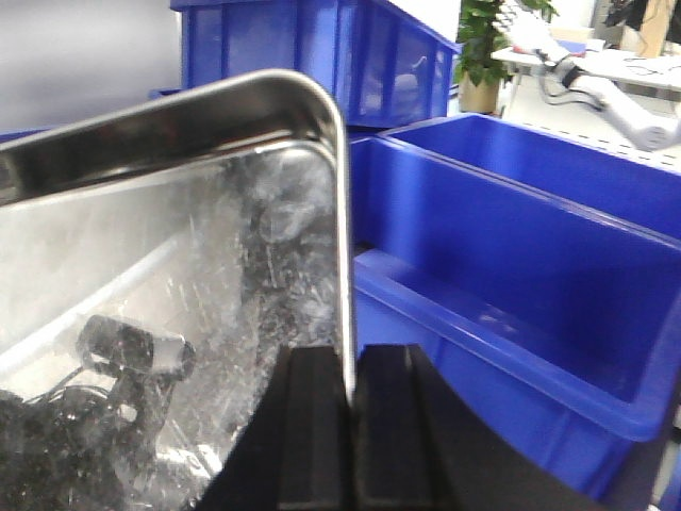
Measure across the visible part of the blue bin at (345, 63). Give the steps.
Real size ~ 47.1 cm
Edges: (183, 63), (452, 63)
Size in the image = 452 - 183 = 269 px
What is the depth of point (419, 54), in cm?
85.9
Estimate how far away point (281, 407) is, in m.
0.094
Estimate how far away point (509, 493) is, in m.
0.067
